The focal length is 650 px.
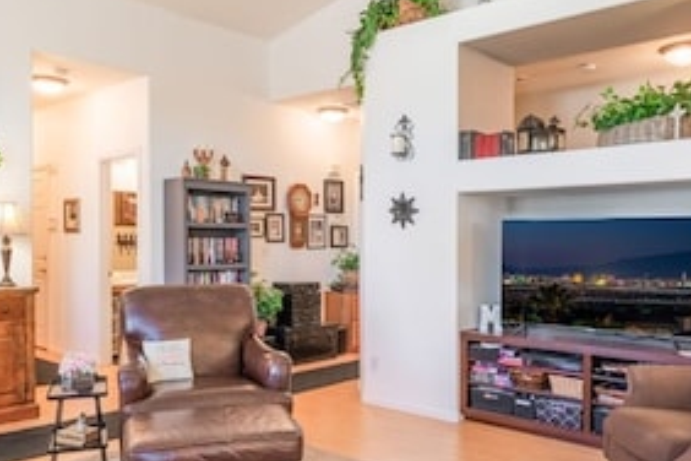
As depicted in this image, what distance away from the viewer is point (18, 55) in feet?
16.5

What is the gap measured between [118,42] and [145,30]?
305mm

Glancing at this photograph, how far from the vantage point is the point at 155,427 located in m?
2.67

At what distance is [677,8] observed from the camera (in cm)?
372

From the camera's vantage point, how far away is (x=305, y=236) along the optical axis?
710 cm

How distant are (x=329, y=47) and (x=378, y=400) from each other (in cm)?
330

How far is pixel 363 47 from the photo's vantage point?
506cm

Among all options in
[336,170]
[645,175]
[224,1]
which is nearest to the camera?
[645,175]

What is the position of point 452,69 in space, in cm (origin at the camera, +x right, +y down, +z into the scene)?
(74, -110, 450)

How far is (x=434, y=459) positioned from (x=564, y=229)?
1.77 m

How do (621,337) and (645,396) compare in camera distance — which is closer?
(645,396)

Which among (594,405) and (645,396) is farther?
(594,405)

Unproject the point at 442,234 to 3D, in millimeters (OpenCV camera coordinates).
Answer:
(690, 36, 4538)

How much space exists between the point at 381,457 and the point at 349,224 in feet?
14.0

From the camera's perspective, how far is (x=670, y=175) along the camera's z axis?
3565mm

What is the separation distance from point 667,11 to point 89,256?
541 centimetres

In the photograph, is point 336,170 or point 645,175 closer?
point 645,175

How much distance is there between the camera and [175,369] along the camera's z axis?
3.51 metres

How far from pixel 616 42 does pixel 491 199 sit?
1.34 metres

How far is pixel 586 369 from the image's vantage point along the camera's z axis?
3.89 metres

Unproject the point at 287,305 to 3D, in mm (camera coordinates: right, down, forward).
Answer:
(-582, 784, 6635)

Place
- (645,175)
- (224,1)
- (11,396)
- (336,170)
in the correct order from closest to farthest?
(645,175) < (11,396) < (224,1) < (336,170)

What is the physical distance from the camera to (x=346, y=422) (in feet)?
14.5
